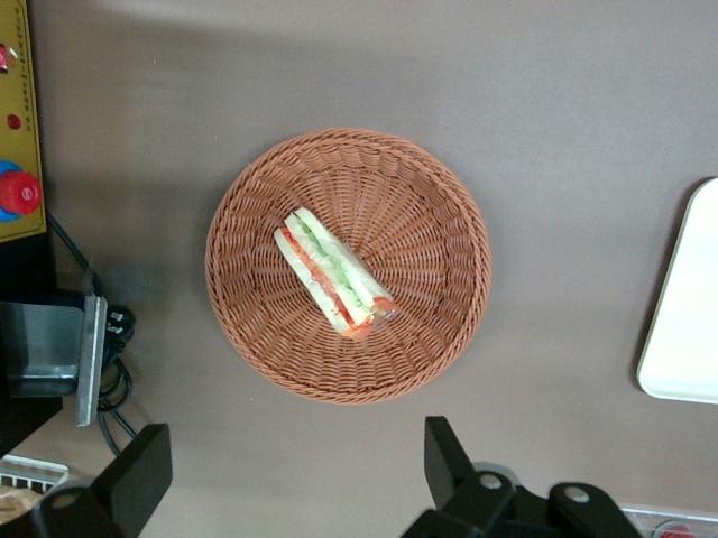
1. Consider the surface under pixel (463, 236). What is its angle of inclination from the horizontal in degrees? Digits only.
67
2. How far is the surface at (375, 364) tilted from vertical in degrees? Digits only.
37
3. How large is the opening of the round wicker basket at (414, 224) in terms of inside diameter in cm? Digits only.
27.5
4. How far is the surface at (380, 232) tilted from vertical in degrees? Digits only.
88
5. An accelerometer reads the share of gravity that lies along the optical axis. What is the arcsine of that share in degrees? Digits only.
75
